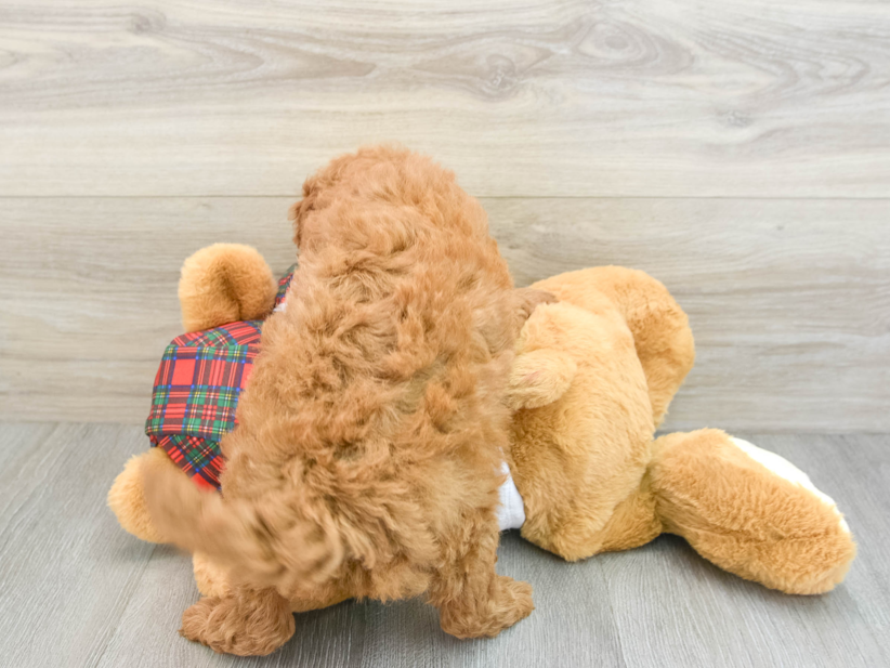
From where the camera stands, is pixel x=585, y=514 or pixel x=840, y=383 closer?
pixel x=585, y=514
Now determine: the teddy bear or pixel x=821, y=201, which is farther from the camera?
pixel x=821, y=201
what depth is pixel x=448, y=306 at
Answer in cm. Just the number.
36.2
how far is pixel x=840, y=383 from pixel x=448, y=306 in real life
Answer in cm. Just the number.
41.8
Between pixel x=585, y=514 and the teddy bear at x=552, y=433, how far is it? Answer in cm. Just the number.
5.9
